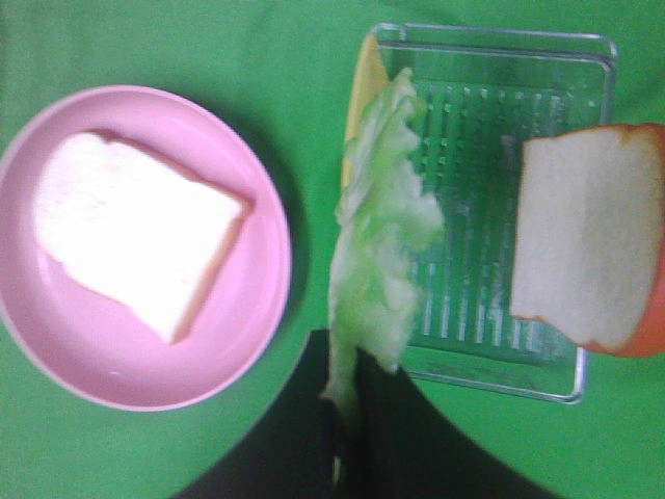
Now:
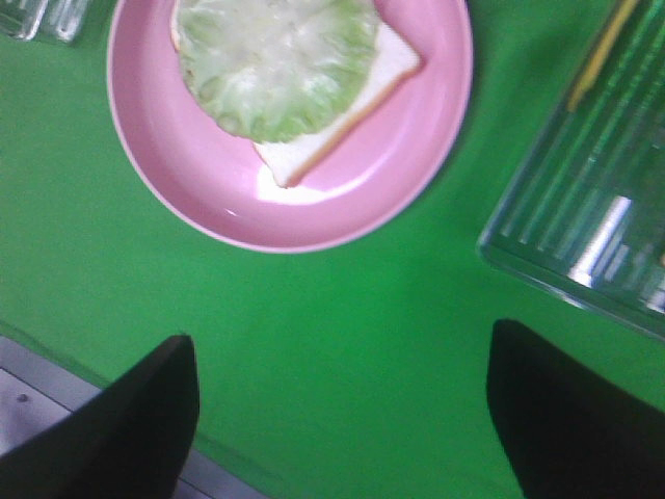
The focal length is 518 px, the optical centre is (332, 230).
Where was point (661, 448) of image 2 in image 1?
on the gripper
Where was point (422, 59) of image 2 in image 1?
[249, 202]
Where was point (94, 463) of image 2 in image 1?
on the gripper
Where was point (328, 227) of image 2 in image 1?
[218, 368]
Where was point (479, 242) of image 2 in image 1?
hidden
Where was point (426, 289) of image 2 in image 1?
hidden
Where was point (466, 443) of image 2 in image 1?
out of view
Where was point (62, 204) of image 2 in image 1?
out of view
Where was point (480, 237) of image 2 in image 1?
hidden
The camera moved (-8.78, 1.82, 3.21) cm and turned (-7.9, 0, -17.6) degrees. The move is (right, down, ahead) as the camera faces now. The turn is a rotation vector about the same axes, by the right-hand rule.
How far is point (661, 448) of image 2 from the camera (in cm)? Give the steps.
Same point in image 1: it moves with the camera, so can't triangulate
Estimated depth ≈ 7.0 cm
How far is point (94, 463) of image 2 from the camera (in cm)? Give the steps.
Same point in image 1: it moves with the camera, so can't triangulate
Estimated depth ≈ 7.1 cm
